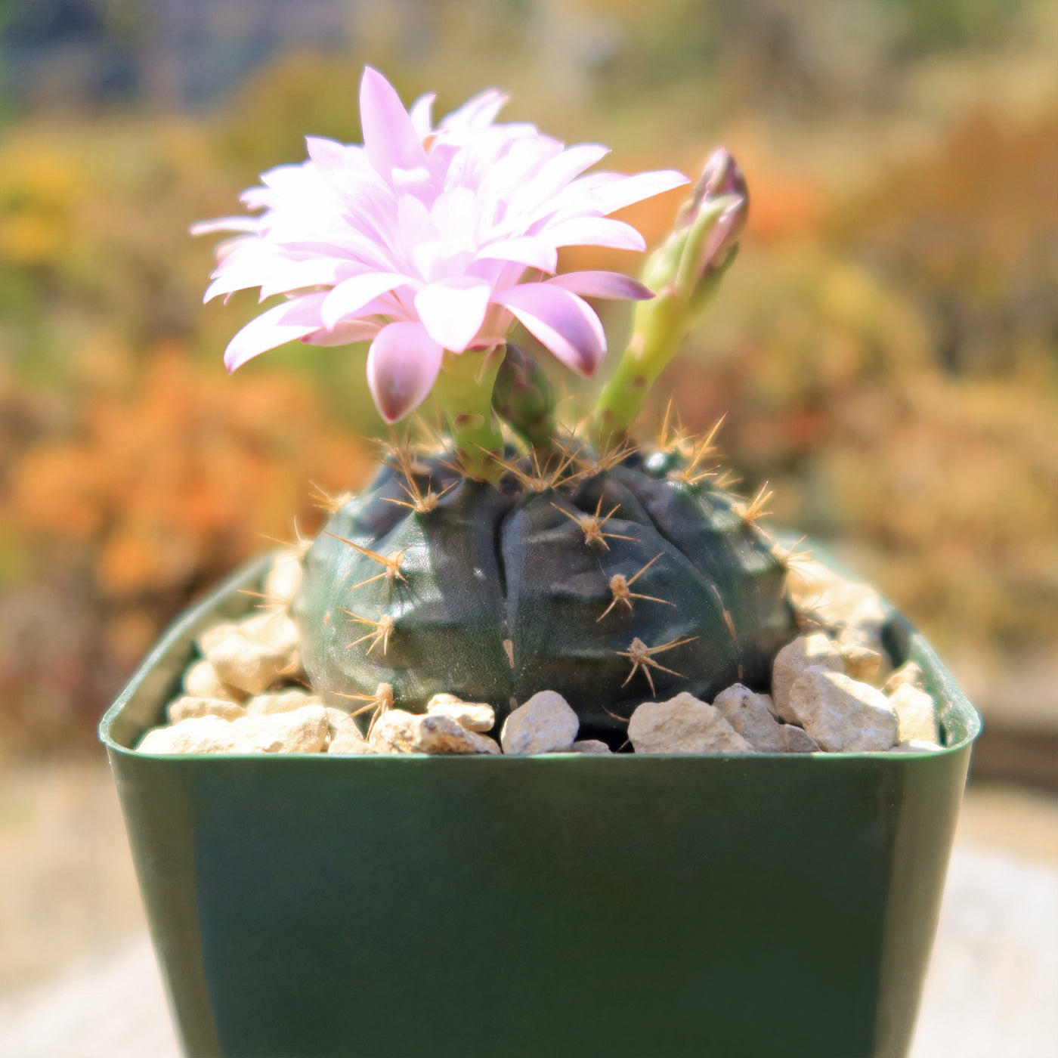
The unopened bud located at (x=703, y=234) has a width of 6 mm.
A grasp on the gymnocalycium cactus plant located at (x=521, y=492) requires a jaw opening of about 47 mm.
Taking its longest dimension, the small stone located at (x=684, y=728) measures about 11 mm.
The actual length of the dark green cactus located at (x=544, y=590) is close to 45 mm.
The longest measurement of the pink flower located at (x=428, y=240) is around 43 mm.
